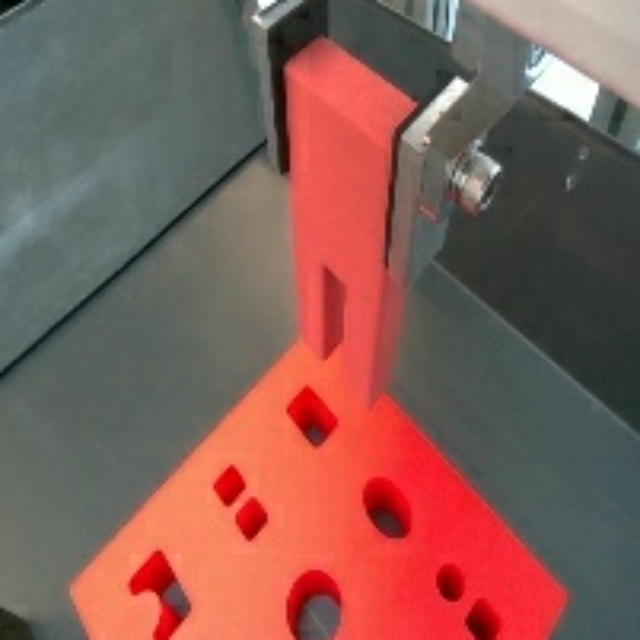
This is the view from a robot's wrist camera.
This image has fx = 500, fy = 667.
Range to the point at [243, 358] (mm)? 456
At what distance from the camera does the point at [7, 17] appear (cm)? 46.9
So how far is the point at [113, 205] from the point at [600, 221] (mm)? 444
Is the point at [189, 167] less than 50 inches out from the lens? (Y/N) Y
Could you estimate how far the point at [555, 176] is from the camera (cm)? 36.7
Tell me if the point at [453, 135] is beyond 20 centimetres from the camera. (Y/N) N
